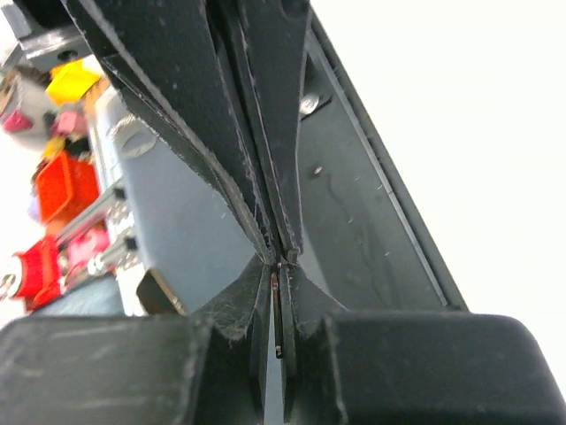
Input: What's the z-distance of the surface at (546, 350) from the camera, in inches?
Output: 14.2
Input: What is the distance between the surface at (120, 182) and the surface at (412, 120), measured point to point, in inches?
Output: 24.7
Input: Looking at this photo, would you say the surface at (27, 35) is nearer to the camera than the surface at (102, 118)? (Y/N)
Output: Y.
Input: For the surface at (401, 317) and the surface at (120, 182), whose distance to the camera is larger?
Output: surface at (120, 182)
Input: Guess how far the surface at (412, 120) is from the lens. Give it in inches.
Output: 18.0
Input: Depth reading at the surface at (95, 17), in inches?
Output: 2.3
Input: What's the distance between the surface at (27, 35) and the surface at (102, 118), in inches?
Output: 33.7
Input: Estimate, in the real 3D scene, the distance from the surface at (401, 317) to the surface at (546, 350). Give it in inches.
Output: 17.4
